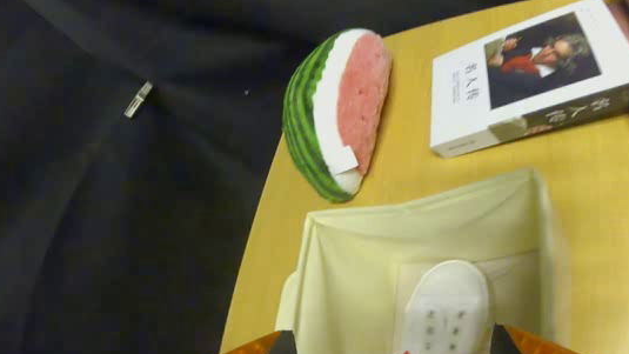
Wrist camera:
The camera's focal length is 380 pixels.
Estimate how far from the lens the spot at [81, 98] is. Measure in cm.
84.6 centimeters
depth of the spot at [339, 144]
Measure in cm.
49.4 centimeters
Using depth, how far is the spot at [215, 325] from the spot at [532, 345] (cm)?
102.2 centimeters
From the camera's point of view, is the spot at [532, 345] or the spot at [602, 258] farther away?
the spot at [602, 258]
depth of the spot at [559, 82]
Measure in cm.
34.0 centimeters
